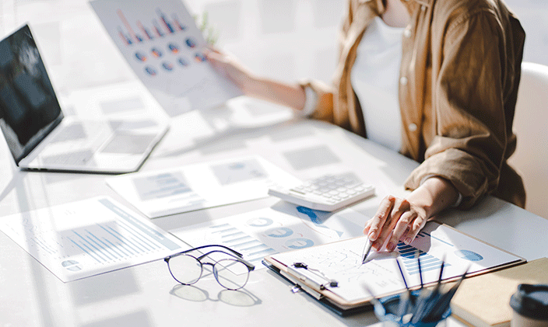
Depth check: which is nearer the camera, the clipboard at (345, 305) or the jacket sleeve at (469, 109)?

Looks like the clipboard.

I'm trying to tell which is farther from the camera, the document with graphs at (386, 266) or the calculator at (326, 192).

Farther: the calculator

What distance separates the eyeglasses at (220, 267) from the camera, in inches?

About 41.6 in.

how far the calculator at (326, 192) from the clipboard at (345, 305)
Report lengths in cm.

Around 31.1 cm, point to point.

